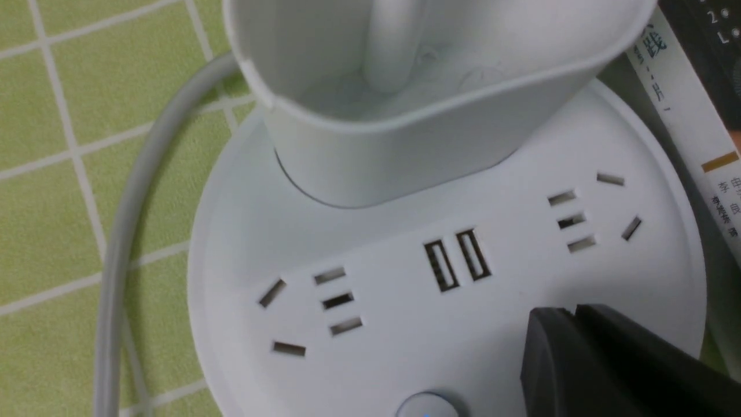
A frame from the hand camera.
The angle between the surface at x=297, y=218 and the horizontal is 1 deg.
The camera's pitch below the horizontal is 78 deg.
